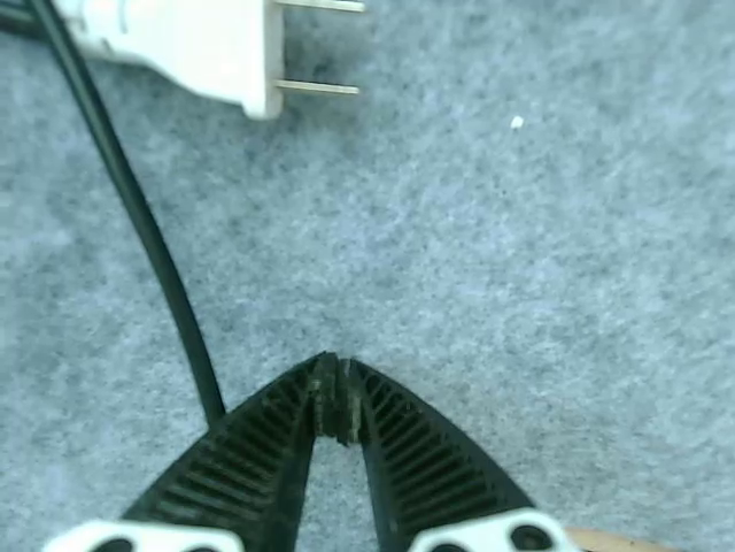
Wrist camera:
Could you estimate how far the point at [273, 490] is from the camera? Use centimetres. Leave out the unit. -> 8.3
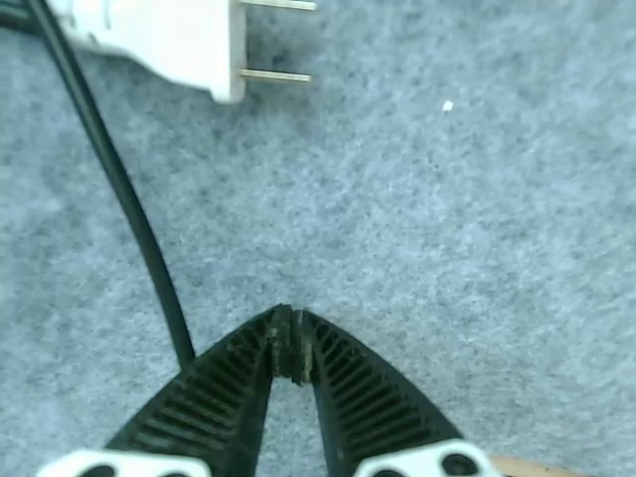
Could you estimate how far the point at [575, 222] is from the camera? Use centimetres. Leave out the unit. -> 10.9
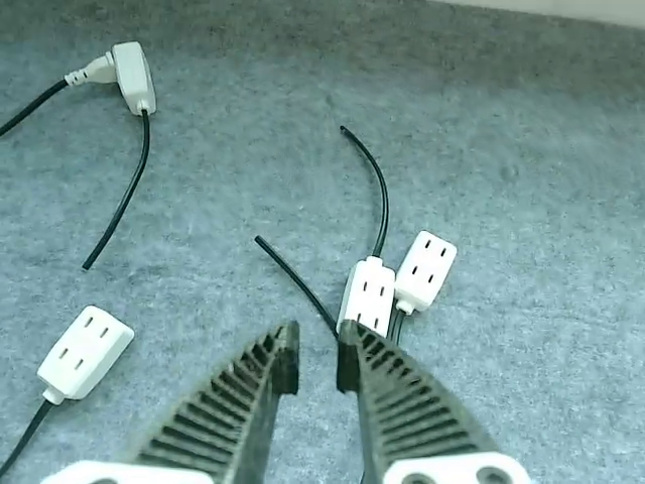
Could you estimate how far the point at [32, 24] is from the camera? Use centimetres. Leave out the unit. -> 37.3
